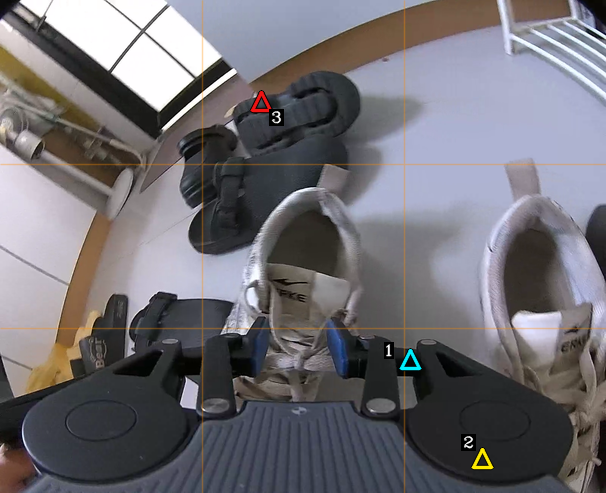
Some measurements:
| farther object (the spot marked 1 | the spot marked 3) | the spot marked 3 |
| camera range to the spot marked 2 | 3.4 centimeters |
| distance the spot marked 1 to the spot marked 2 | 5.1 centimeters |
